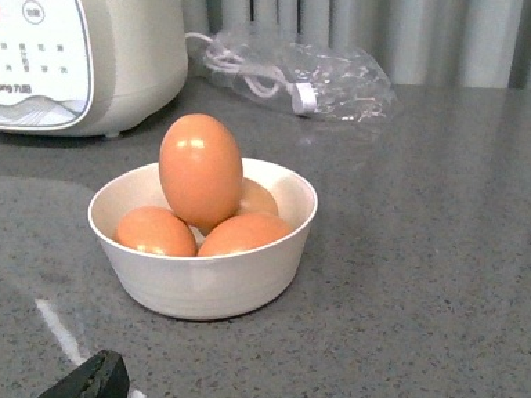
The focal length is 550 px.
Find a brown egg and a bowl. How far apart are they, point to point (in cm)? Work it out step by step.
Brown egg: at (151, 230), depth ≈ 27.4 cm
Bowl: at (201, 286), depth ≈ 25.6 cm
Offset in the image plane ≈ 3.9 cm
Depth offset = 27.4 - 25.6 = 1.8 cm
Straight-line distance = √(offset in the image plane² + depth offset²) = √(3.9² + 1.8²) = 4.3 cm
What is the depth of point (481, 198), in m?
0.41
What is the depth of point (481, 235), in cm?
36.3
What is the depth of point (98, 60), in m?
0.43
